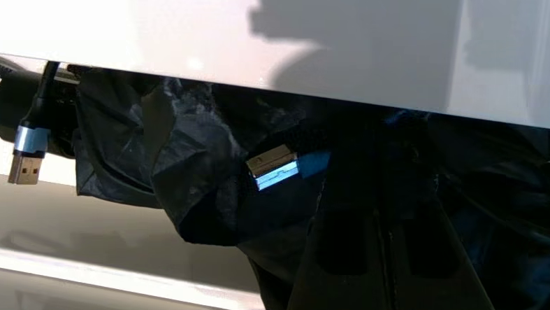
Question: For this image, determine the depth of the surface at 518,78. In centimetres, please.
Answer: 8.0 centimetres

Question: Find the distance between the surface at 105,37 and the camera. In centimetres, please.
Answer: 10.0 centimetres

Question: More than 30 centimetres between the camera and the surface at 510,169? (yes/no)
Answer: No

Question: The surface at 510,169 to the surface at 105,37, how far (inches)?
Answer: 4.7 inches

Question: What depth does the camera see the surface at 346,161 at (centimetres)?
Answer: 11.6 centimetres

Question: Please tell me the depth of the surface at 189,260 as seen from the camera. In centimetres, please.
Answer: 22.6 centimetres

